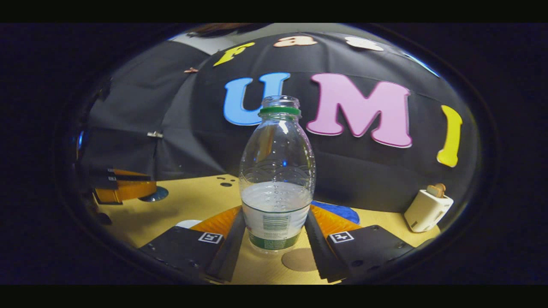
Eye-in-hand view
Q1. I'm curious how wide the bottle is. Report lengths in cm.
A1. 5.9

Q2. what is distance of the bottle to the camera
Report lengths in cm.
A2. 9.5

